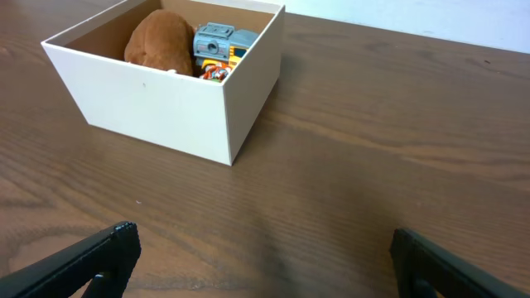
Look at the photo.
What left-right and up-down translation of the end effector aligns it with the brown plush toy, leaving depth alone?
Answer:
About 0.121 m to the left and 0.047 m up.
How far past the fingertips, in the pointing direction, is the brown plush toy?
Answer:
0.257 m in the pointing direction.
